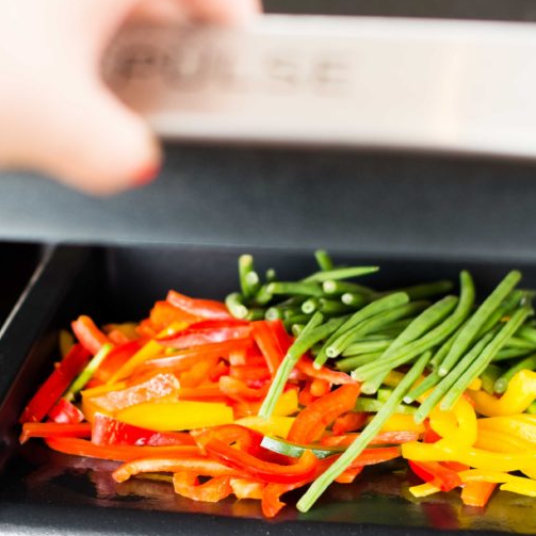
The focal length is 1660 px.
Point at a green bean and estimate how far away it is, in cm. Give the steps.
Pixel: (350, 452)
Edges: (299, 510), (401, 393)
Size in the image = √((401 - 299)² + (510 - 393)²) = 155 px
Physical size ≈ 6.7 cm
Distance = focal length · physical size / size in the image = 1660 · 6.7 / 155 = 71.8 cm
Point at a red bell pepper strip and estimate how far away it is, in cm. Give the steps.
Pixel: (117, 450)
Edges: (45, 442), (204, 454)
Size in the image = √((204 - 45)² + (454 - 442)²) = 159 px
Physical size ≈ 7.2 cm
Distance = focal length · physical size / size in the image = 1660 · 7.2 / 159 = 75.2 cm
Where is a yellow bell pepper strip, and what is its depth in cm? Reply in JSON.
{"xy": [483, 458], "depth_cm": 71.8}
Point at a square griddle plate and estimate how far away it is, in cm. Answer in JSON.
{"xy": [363, 514], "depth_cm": 69.5}
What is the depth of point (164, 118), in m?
0.52
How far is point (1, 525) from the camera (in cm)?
70.3
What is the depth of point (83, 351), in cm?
82.1
